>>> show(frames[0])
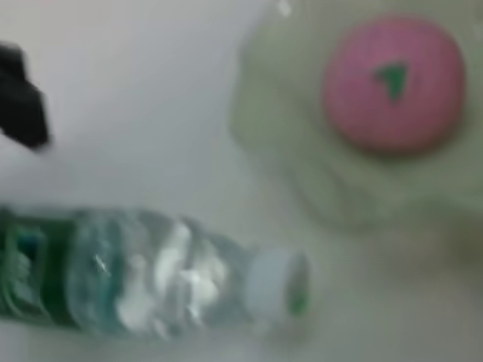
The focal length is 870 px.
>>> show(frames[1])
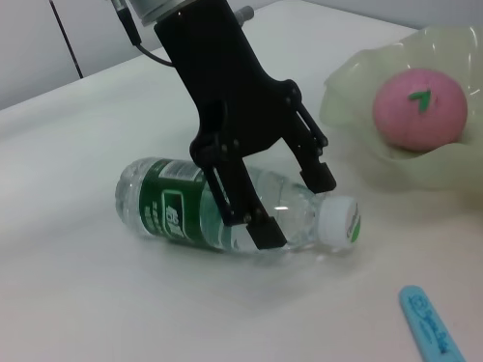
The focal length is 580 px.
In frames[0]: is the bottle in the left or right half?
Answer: left
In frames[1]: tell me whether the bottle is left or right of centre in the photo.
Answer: left
